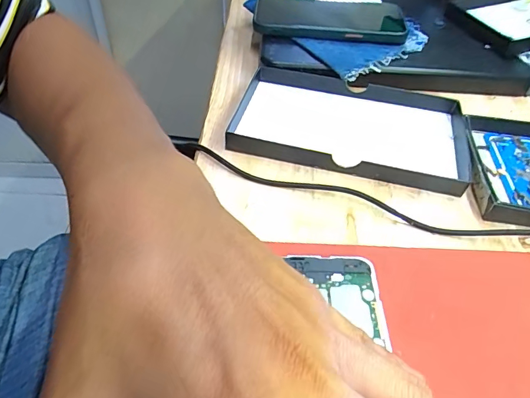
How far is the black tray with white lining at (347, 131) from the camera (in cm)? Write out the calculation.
Edges: (234, 112), (470, 158)
True size ≈ 19.2 cm
Apparent size = √((470 − 234)² + (158 − 112)²) = 240 px
Focal length ≈ 400 px
Depth = focal length × true size / apparent size = 400 × 19.2 / 240 = 32.0 cm
